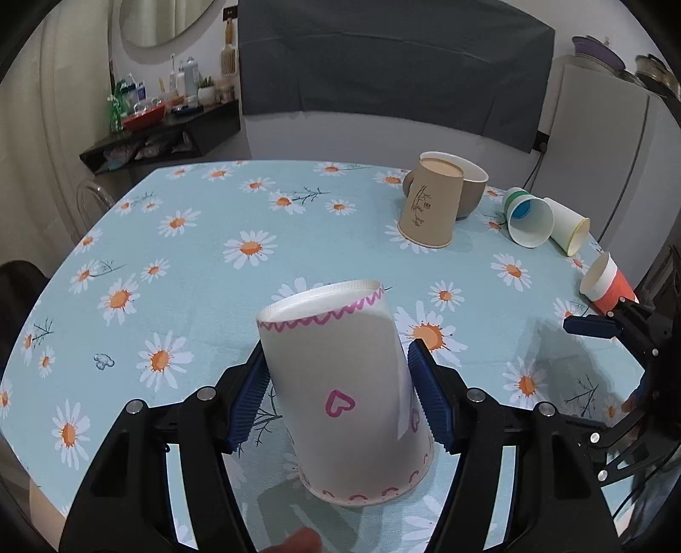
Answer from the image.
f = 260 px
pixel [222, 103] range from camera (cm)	71.7
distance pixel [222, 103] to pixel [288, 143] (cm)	30.7
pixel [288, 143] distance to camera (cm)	90.1
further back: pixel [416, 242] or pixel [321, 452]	pixel [416, 242]
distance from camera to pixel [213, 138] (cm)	69.9
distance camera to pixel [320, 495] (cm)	8.9
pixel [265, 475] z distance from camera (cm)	12.2
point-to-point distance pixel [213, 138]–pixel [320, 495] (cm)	91.8
